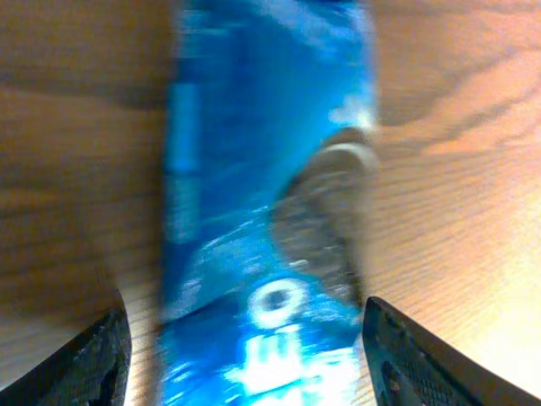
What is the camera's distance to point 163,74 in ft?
0.287

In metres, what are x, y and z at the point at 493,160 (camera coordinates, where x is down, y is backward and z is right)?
(-0.022, -0.203, 0.116)

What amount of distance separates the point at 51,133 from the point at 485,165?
0.659 feet

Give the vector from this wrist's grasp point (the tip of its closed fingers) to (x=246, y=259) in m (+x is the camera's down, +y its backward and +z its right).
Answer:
(-0.017, -0.015, 0.002)

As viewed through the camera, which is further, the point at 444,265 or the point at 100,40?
the point at 444,265

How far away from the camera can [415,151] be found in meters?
0.158

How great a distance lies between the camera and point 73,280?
8.5 centimetres

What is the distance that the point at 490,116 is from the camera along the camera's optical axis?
0.190m

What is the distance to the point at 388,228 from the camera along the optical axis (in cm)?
16.0

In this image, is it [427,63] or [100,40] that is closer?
[100,40]

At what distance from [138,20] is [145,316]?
7.6 cm

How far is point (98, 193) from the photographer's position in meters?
0.084

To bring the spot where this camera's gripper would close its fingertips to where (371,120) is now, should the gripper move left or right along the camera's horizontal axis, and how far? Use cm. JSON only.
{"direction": "right", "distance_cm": 4.5}

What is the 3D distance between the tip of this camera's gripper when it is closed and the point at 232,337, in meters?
0.019

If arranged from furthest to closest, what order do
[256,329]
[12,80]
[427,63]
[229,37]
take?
[427,63] → [256,329] → [229,37] → [12,80]

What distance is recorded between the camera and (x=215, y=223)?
3.99 inches

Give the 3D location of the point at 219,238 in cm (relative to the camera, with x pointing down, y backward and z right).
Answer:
(1.0, -10.3, -1.5)

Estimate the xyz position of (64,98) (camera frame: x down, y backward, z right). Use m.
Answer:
(-0.023, -0.075, -0.045)

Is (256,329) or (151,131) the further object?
(256,329)

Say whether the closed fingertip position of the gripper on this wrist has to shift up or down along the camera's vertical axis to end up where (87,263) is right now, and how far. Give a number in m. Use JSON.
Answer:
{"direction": "up", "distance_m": 0.019}

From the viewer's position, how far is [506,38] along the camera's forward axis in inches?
7.14

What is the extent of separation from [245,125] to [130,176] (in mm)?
34

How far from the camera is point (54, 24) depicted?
0.233 feet

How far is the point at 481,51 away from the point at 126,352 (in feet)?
0.611

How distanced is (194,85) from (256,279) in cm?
5.9

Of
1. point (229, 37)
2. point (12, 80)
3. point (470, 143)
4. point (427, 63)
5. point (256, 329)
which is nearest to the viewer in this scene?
point (12, 80)
